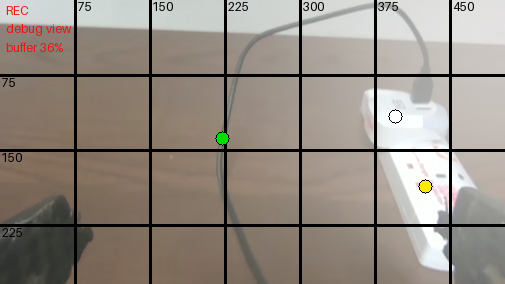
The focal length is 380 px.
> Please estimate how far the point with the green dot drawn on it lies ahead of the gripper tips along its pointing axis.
The gripper's remaining advance to be level with the point with the green dot drawn on it is 23.6 cm.
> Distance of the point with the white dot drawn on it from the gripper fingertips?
The distance separating the point with the white dot drawn on it from the fingertips is 26.7 cm.
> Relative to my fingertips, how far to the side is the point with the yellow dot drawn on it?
The off-center distance of the point with the yellow dot drawn on it from the gripper centerline is 13.7 cm right.
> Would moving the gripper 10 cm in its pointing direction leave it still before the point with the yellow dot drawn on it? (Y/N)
Y
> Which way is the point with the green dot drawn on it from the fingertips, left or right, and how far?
For the fingers to line up with the point with the green dot drawn on it, the hand should shift 3.2 cm left.
